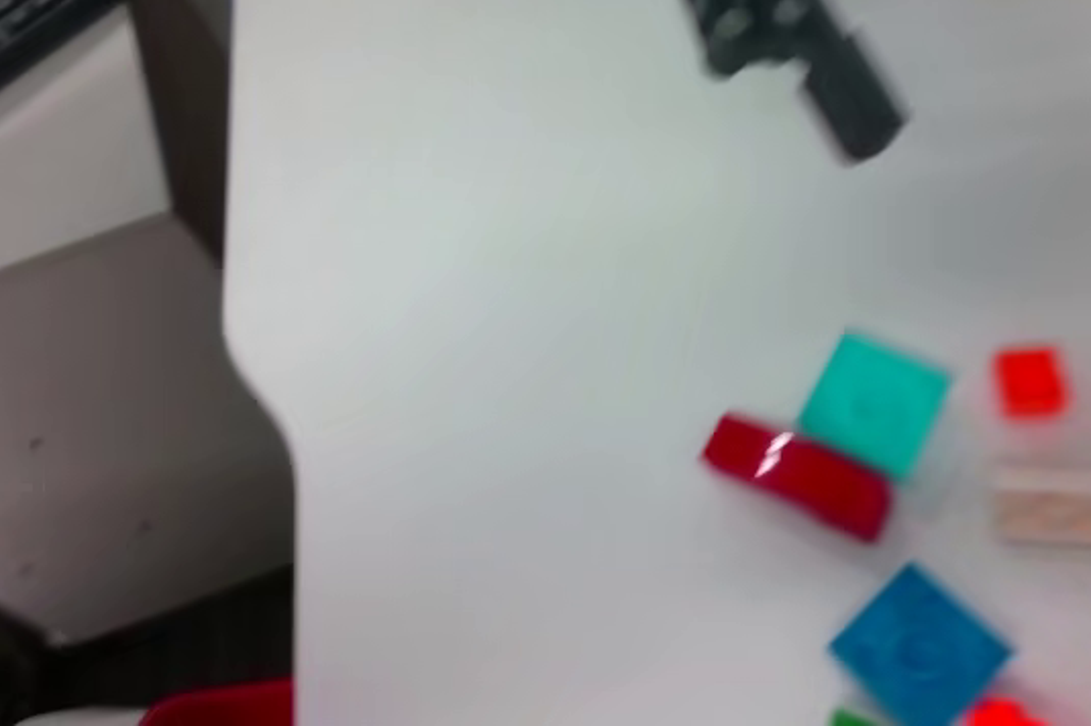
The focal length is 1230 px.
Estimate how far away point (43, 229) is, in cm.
68.1
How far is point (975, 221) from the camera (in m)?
0.366
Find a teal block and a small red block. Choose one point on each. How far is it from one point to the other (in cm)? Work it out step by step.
Teal block: pixel (875, 400), depth ≈ 33.1 cm
Small red block: pixel (771, 459), depth ≈ 32.7 cm
Offset across the image ≈ 3.2 cm
Depth offset = 33.1 − 32.7 = 0.4 cm
Straight-line distance = √(offset across the image² + depth offset²) = √(3.2² + 0.4²) = 3.2 cm
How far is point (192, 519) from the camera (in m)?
0.956
